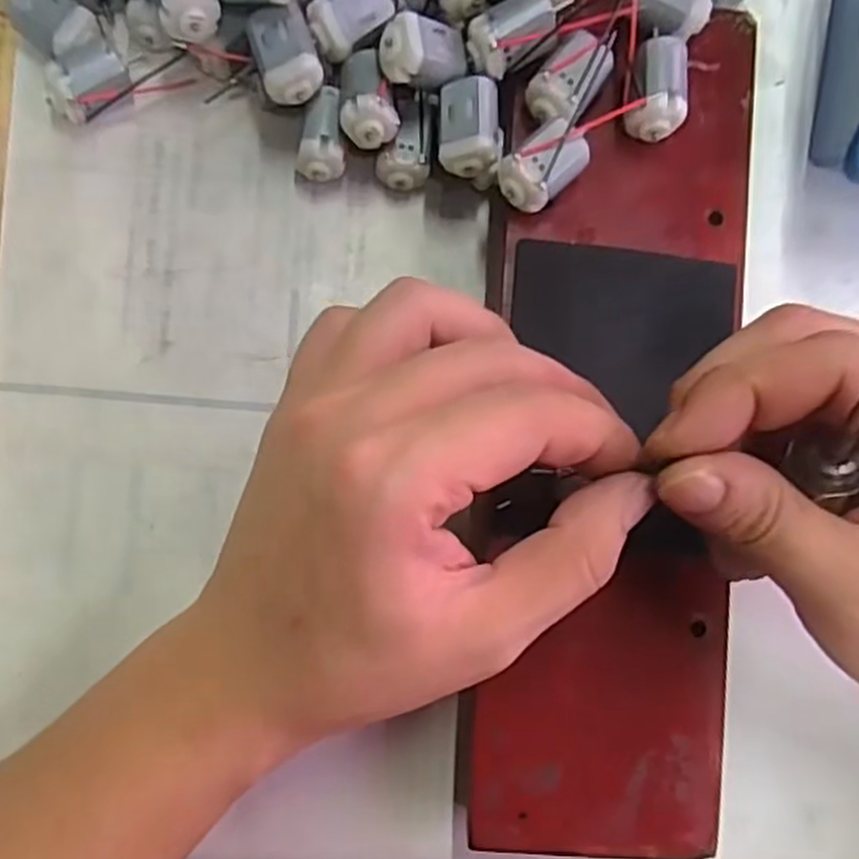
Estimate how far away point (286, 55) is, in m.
0.247
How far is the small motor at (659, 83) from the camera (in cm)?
25.7
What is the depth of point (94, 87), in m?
0.258
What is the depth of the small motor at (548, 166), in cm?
25.4
